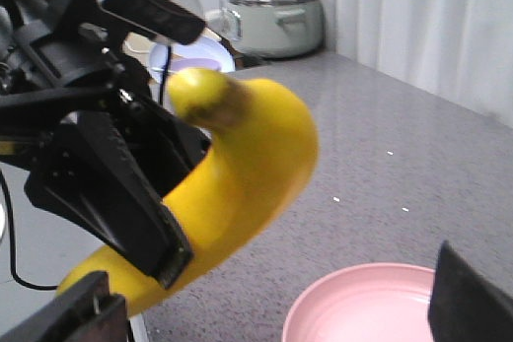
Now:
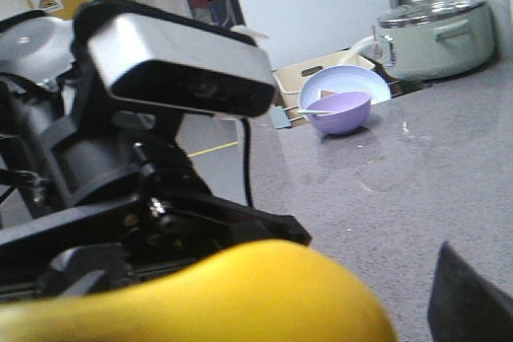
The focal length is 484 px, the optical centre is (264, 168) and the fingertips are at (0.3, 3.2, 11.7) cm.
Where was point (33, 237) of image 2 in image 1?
[33, 104]
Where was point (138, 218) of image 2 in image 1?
[107, 104]
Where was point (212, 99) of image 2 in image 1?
[163, 24]
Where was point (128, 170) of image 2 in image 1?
[104, 66]
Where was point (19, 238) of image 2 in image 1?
[23, 102]
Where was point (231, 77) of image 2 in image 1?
[182, 10]
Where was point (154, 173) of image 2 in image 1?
[124, 71]
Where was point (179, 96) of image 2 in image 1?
[142, 17]
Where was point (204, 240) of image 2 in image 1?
[150, 130]
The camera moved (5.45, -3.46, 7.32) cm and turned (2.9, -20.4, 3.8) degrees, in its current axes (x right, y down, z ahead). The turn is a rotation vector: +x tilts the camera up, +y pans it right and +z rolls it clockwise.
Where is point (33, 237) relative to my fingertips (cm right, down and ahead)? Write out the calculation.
In image 1: (33, 104)
Lens distortion: small
With the camera's turn undone = (33, 104) rotated by (-2.9, 20.4, -3.8) degrees = (219, 142)
Shift in x = 219 - 33 = 186 px
Pixels from centre = 219 - 264 = -45 px
Depth = (focal length × move right - pixels from centre × move ahead) / shift = (484 × 5.45 - (-45) × 7.32) / 186 = (2637.8 - (-329.4)) / 186 = 2967.2 / 186 = 16.0 cm
Right of the camera = (x - centre x) × depth / focal length = (33 - 264) × 16.0 / 484 = -7.6 cm
Down from the camera = (y - centre y) × depth / focal length = (237 - 168) × 16.0 / 484 = 2.3 cm
From the fingertips = (right, down, depth) - fingertips = (-7.6, 2.3, 16.0) - (0.3, 3.2, 11.7) = (-7.9, -0.9, 4.3) cm
Would closing now pinch that exact spot? no
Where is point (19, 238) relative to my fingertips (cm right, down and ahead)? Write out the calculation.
In image 1: (23, 102)
Lens distortion: small
With the camera's turn undone = (23, 102) rotated by (-2.9, 20.4, -3.8) degrees = (211, 141)
Shift in x = 211 - 19 = 192 px
Pixels from centre = 211 - 264 = -53 px
Depth = (focal length × move right - pixels from centre × move ahead) / shift = (484 × 5.45 - (-53) × 7.32) / 192 = (2637.8 - (-387.96)) / 192 = 3025.76 / 192 = 15.8 cm
Right of the camera = (x - centre x) × depth / focal length = (19 - 264) × 15.8 / 484 = -8.0 cm
Down from the camera = (y - centre y) × depth / focal length = (238 - 168) × 15.8 / 484 = 2.3 cm
From the fingertips = (right, down, depth) - fingertips = (-8.0, 2.3, 15.8) - (0.3, 3.2, 11.7) = (-8.3, -0.9, 4.1) cm
Would closing now pinch that exact spot? no
